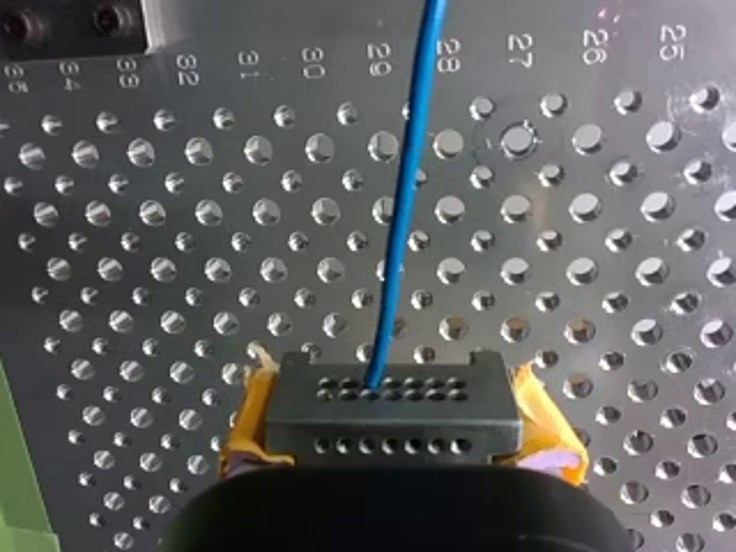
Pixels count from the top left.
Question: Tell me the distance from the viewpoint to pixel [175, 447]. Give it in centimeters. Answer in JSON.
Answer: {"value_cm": 26.9}

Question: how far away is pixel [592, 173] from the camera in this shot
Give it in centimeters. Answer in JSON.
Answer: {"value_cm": 20.2}

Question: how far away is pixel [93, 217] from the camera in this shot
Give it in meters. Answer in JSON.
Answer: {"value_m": 0.241}

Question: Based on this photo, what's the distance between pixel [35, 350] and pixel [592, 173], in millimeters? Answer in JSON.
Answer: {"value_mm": 209}

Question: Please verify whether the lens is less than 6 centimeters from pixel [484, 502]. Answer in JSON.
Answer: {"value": false}

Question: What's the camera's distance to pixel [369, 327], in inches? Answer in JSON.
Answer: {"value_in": 9.2}

